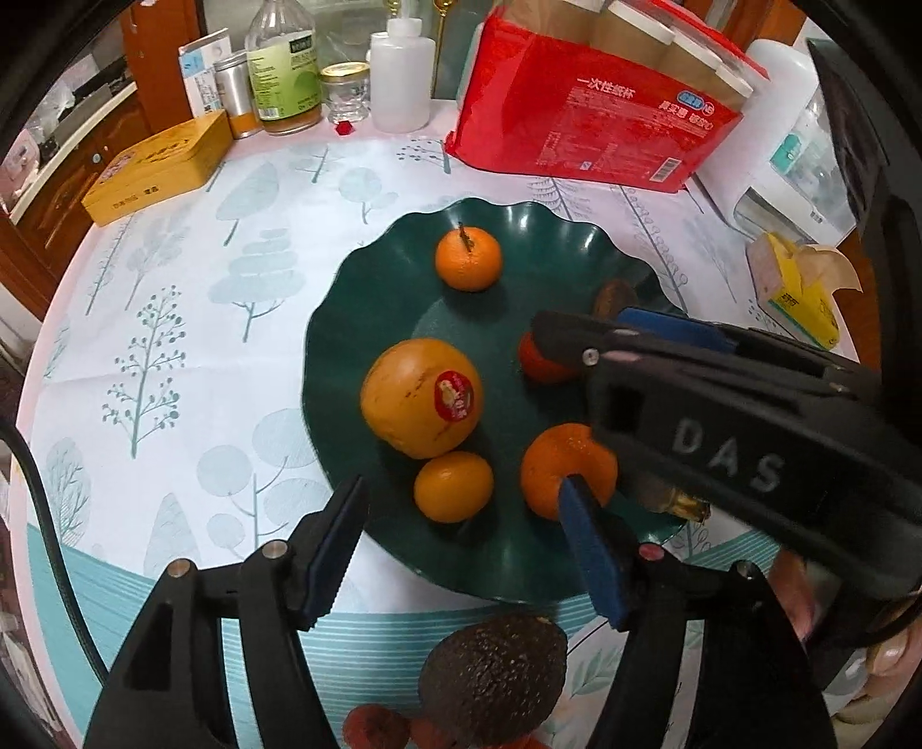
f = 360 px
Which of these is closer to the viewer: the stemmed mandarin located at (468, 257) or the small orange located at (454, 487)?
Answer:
the small orange
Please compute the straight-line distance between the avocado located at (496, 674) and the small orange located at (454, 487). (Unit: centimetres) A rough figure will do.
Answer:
8 centimetres
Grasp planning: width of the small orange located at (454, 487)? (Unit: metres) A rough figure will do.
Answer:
0.04 metres
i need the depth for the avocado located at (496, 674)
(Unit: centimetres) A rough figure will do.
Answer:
10 centimetres
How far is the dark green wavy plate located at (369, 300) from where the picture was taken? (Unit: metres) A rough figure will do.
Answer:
0.19 metres
